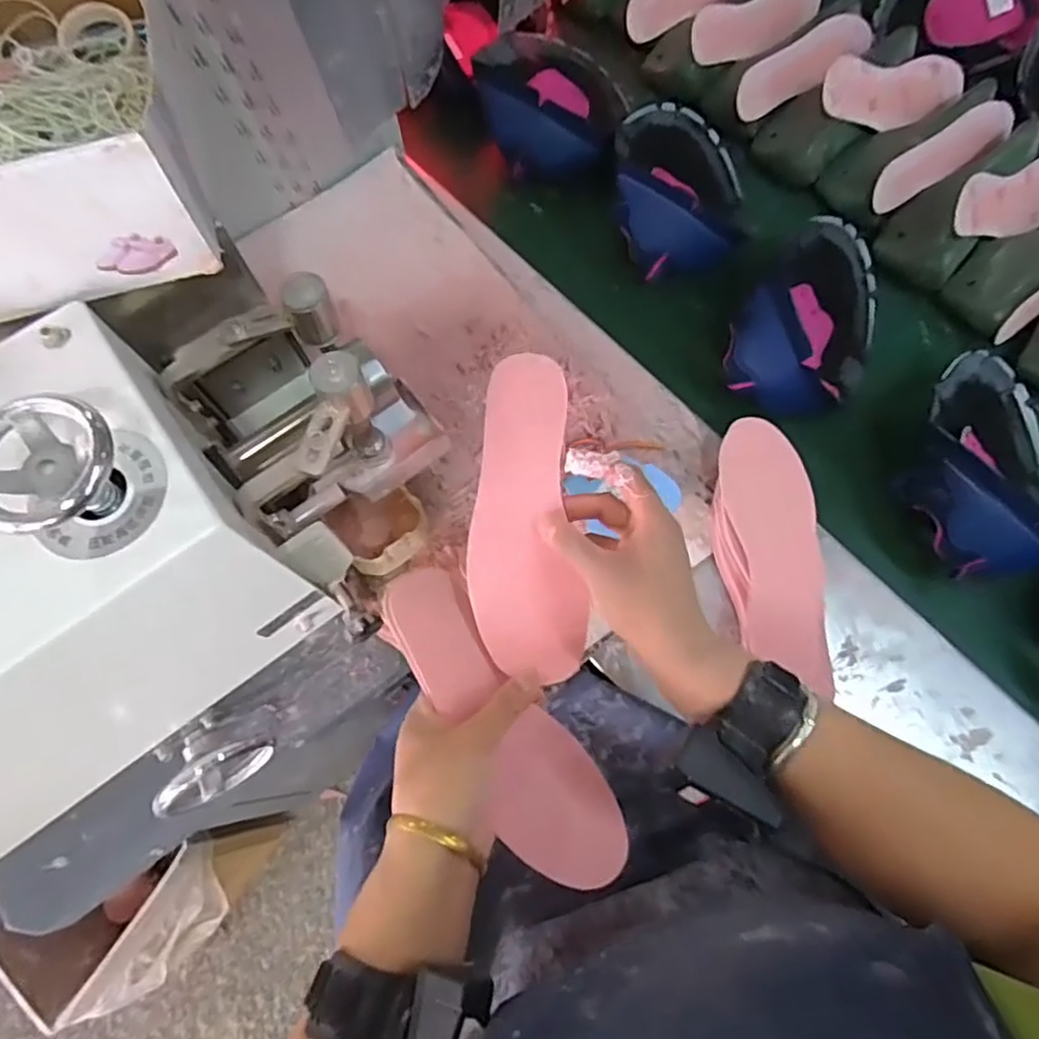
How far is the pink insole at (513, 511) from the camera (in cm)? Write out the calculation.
Edge pixels: (512, 354), (547, 685)
True size ~ 22.5 cm
Size in the image = sqrt((547 - 512)**2 + (685 - 354)**2) = 333 px
Focal length ~ 660 px
Depth = focal length * true size / size in the image = 660 * 22.5 / 333 = 44.6 cm
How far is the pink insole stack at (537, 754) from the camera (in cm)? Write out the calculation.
Edge pixels: (413, 569), (598, 890)
True size ~ 24.0 cm
Size in the image = sqrt((598 - 413)**2 + (890 - 569)**2) = 370 px
Depth = focal length * true size / size in the image = 660 * 24.0 / 370 = 42.8 cm
